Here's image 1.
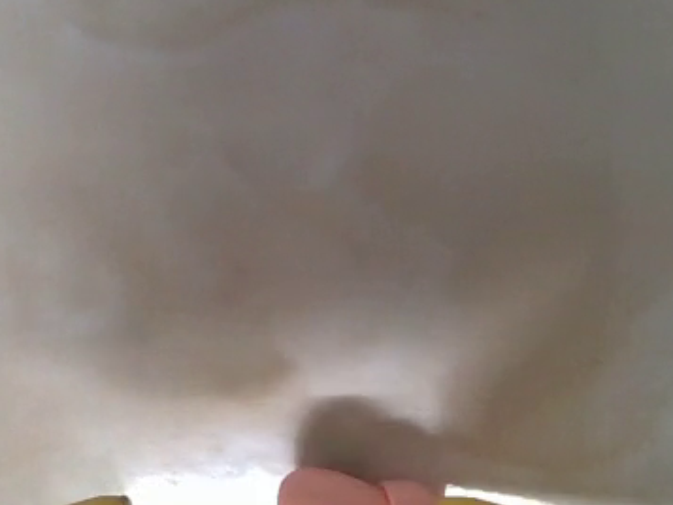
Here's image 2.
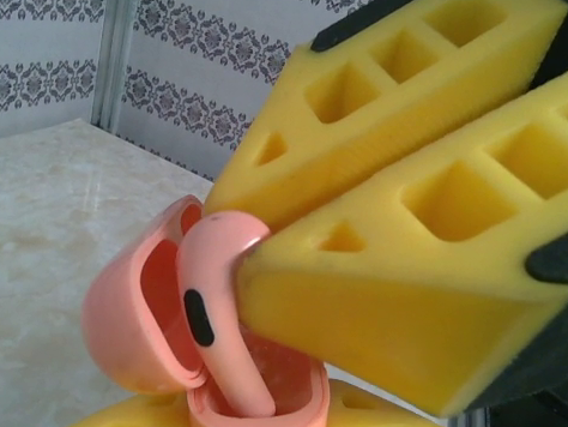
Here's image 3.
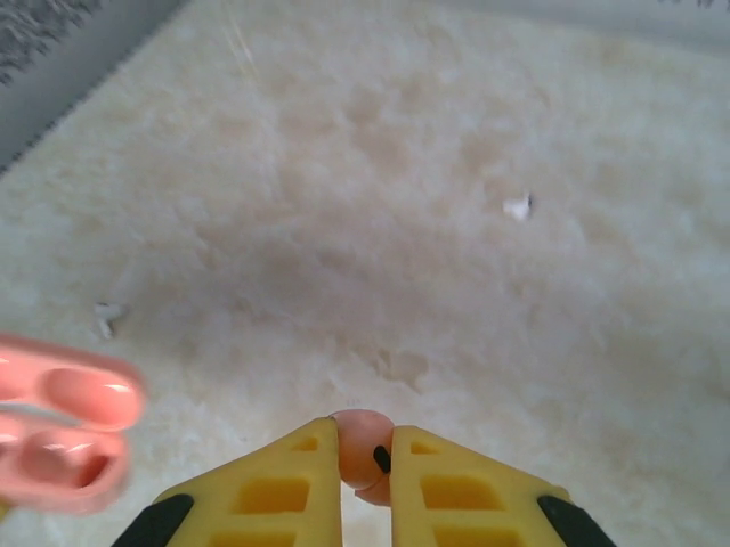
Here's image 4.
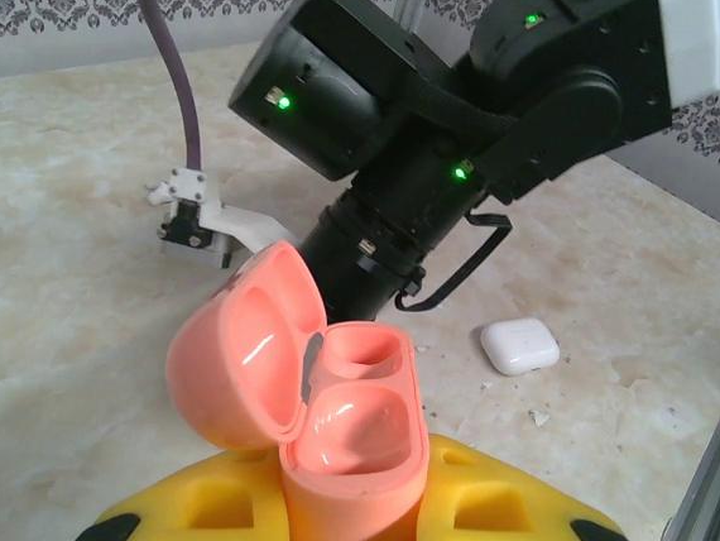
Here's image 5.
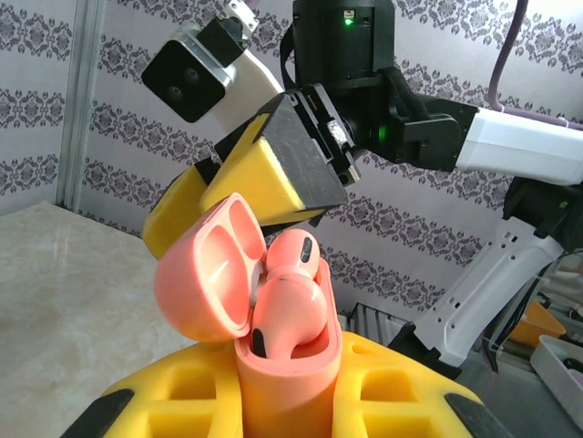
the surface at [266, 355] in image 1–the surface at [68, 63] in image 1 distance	4.6 cm
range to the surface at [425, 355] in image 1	9.7 cm
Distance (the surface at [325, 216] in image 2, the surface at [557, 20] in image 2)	5.0 cm
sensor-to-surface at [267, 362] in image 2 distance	7.6 cm
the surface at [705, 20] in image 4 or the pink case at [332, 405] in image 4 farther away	the surface at [705, 20] in image 4
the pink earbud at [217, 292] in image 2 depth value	6.3 cm
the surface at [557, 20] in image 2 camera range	7.7 cm
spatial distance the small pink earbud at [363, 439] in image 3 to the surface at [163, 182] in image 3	45.6 cm
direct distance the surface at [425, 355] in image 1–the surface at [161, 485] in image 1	4.6 cm
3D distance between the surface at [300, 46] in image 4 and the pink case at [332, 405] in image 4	15.7 cm
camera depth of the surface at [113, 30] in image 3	62.4 cm
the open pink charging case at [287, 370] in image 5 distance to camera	6.4 cm
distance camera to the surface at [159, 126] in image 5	77.4 cm
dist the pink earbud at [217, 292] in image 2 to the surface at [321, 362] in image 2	2.4 cm
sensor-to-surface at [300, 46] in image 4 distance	19.3 cm
